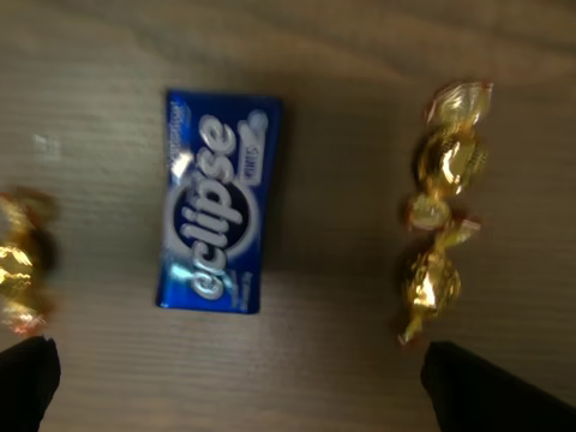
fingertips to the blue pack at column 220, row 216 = 5 cm.
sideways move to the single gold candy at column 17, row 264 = 9 cm to the left.
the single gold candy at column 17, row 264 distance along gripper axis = 5 cm.
